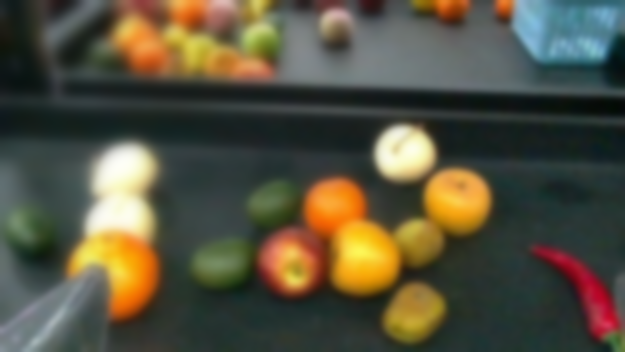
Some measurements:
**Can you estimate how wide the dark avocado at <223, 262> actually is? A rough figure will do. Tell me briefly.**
Close to 76mm.

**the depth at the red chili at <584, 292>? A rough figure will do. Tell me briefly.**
662mm or so.

